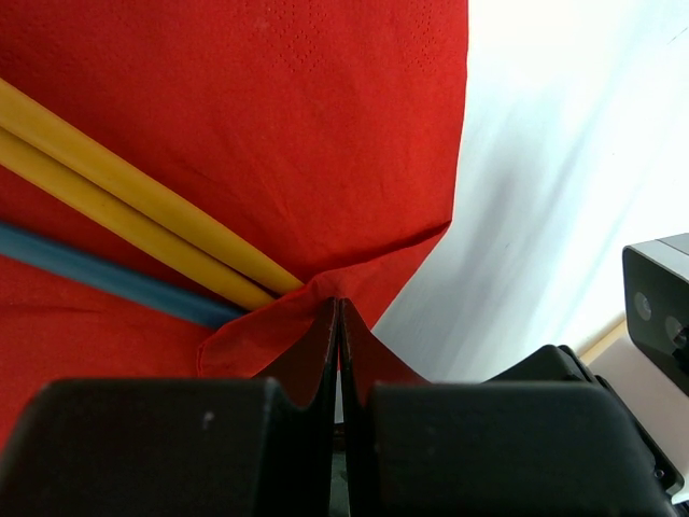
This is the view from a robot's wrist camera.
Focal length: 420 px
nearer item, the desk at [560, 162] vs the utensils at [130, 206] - The utensils.
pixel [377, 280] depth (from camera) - 16.1 cm.
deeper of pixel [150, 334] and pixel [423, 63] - Pixel [423, 63].
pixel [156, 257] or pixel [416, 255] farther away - Pixel [416, 255].
